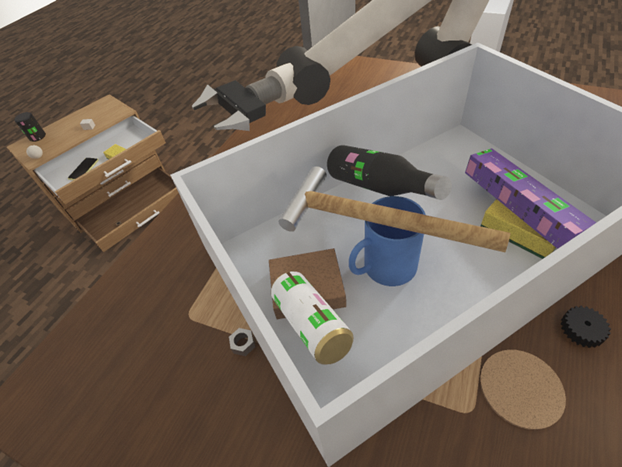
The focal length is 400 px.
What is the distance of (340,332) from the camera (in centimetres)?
45.5

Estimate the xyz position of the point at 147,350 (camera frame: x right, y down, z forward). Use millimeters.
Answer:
(-240, 172, 586)

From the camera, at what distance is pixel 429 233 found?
51.1cm

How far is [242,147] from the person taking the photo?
0.600m

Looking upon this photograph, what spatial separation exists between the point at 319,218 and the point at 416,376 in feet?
1.201

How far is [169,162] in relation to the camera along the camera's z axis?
7.517 ft

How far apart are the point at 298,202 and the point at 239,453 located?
329mm

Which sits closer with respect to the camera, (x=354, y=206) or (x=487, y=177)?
(x=354, y=206)

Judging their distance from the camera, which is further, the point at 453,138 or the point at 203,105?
the point at 453,138

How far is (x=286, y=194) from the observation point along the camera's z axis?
2.329 ft

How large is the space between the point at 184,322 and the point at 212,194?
0.658ft

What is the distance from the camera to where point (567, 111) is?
63.9 cm

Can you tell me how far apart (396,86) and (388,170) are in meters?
0.214

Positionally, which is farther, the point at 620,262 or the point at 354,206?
the point at 620,262

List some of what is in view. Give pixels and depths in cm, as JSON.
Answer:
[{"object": "can", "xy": [312, 318], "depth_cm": 47.4}, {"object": "bottle", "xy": [384, 173], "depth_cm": 55.7}, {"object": "mug", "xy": [388, 253], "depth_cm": 55.4}, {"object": "hammer", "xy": [385, 216], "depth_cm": 52.9}]

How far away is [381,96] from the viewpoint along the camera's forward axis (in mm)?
681

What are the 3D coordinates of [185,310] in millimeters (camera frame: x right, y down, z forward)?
(-196, 121, 624)

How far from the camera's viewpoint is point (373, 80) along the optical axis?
3.309 feet
